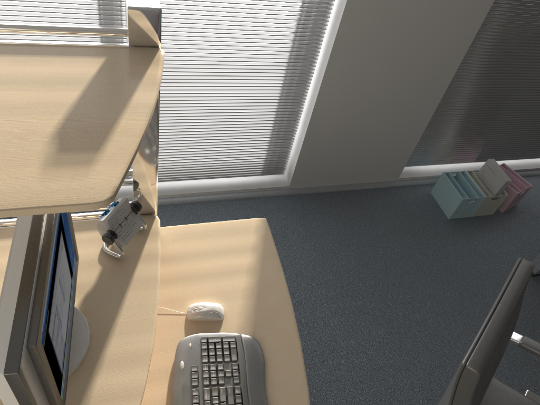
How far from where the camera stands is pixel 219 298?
151 cm

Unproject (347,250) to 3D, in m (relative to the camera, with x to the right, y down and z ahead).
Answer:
(0.45, 0.28, 2.72)

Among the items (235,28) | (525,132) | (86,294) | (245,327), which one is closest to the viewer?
(86,294)

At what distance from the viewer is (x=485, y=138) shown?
10.6 ft

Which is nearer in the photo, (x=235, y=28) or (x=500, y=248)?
(x=235, y=28)

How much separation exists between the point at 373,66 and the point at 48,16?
1513 millimetres

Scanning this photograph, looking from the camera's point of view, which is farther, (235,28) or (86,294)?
(235,28)

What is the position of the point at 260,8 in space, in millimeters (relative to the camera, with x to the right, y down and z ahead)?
(-43, -856, 2065)

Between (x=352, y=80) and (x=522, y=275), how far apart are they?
138cm

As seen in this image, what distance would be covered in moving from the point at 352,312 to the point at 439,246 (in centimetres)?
82

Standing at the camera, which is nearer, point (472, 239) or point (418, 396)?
point (418, 396)

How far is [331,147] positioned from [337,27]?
2.51 ft

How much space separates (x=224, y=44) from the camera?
2.15m

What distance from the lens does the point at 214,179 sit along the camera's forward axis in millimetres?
2844

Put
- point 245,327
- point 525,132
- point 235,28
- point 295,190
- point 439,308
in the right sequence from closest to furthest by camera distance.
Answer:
1. point 245,327
2. point 235,28
3. point 439,308
4. point 295,190
5. point 525,132

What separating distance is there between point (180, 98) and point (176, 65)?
0.18 m

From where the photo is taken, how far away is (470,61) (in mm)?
2662

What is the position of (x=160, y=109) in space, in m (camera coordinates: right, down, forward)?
(-0.54, -0.46, 2.32)

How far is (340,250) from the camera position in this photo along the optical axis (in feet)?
8.90

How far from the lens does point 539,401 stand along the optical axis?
171cm

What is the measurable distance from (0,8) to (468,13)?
2.09 meters

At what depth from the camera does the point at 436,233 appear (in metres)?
2.96

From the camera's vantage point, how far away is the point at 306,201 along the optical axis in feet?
9.63
